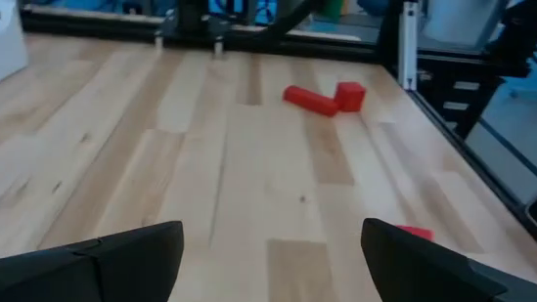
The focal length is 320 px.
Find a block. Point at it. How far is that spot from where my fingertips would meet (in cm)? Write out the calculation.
Where the fingertips would meet: pixel (272, 234), depth ≈ 11.0 cm
Block: pixel (301, 97), depth ≈ 42.6 cm
Forward = object depth − fingertip depth = 42.6 − 11.0 = 31.6 cm
Right of the fingertips ≈ 6.9 cm
Down from the fingertips ≈ -12.9 cm
Total distance = √(forward² + right² + down²) = √(31.6² + 6.9² + (-12.9)²) = 34.8 cm
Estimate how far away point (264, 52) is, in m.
0.589
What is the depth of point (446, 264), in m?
0.071
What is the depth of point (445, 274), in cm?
6.8
